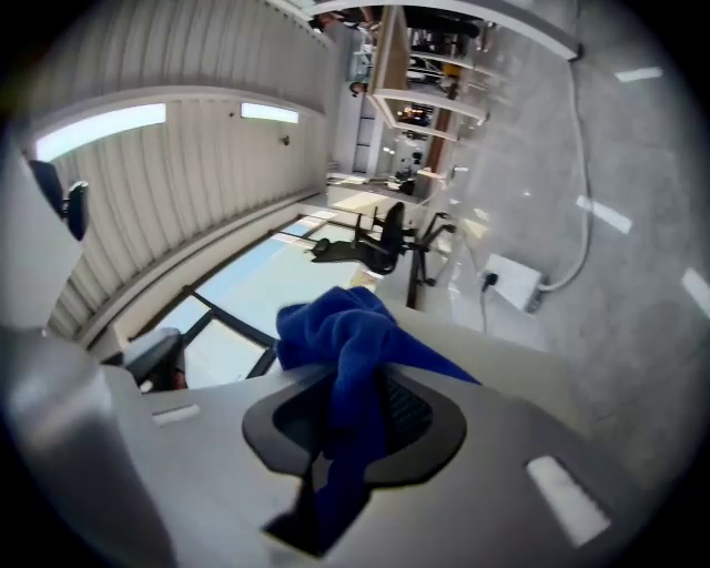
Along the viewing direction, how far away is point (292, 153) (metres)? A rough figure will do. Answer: 2.80m from the camera.
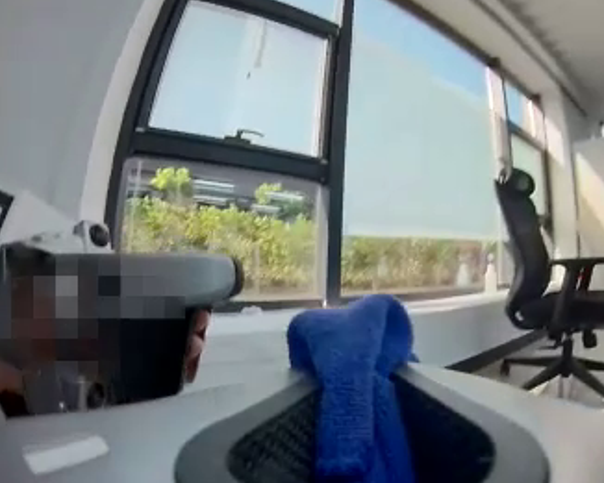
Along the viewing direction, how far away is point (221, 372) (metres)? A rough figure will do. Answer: 0.85m from the camera.
